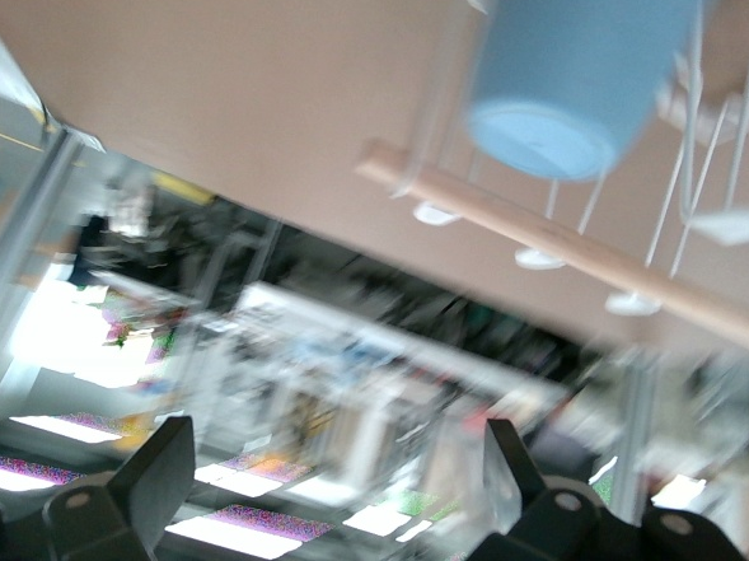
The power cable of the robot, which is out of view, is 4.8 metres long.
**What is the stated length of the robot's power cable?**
4.8 metres

**Is the cup holder at (x=557, y=237) still farther away than 0.02 m along the line the tool tip is pointing? Write 1 for yes and 0 for no.**
1

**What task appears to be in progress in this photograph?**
Handling a cup at a rack

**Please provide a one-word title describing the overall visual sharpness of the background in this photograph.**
Blurry

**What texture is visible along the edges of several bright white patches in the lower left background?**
Multicoloured speckles

